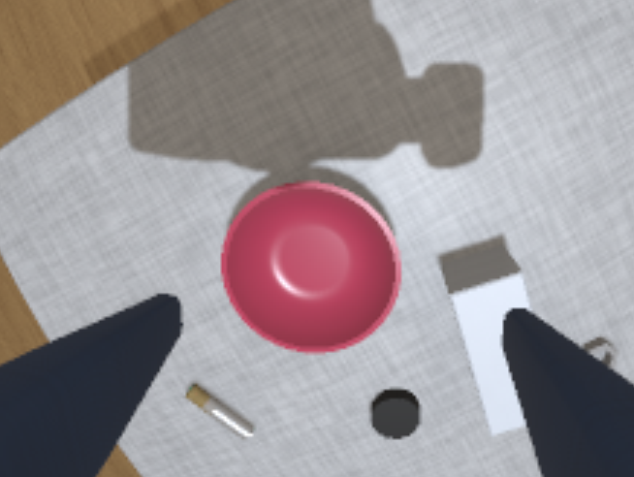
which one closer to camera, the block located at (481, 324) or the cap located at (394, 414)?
the block
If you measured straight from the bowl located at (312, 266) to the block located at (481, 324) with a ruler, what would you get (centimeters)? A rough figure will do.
10 cm
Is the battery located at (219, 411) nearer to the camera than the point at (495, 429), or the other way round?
the point at (495, 429)
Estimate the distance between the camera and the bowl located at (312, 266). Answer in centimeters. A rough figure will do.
31 cm
